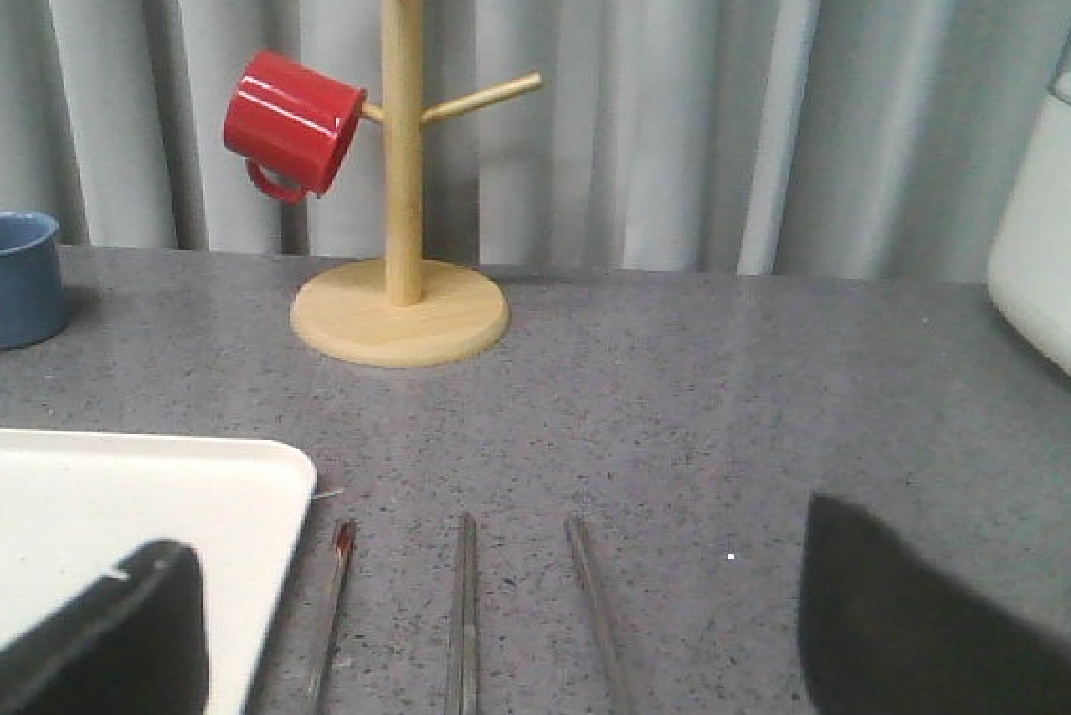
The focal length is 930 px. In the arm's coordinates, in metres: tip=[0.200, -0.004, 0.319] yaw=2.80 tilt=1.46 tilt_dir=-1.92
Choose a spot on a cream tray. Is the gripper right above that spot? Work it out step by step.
Cream tray: pixel (63, 516)
Going straight down, the gripper lands: below the image
Offset right in the image: about -0.209 m
Offset up in the image: about 0.268 m
Image right, in the arm's axes = (cos(yaw), sin(yaw)) = (cos(2.80), sin(2.80)) = (-0.942, 0.335)
Image up, in the arm's axes = (-sin(yaw), cos(yaw)) = (-0.335, -0.942)
Move = offset right * image right + offset up * image up = -0.209 * (-0.942, 0.335) + 0.268 * (-0.335, -0.942) = (0.107, -0.322) m
New position = tip + move = (0.200, -0.004) + (0.107, -0.322) = (0.307, -0.326) m
Distance to move = sqrt(0.107^2 + (-0.322)^2) = 0.339 m
Lined up (within 0.02 m)? 0.339 >= 0.02, so no
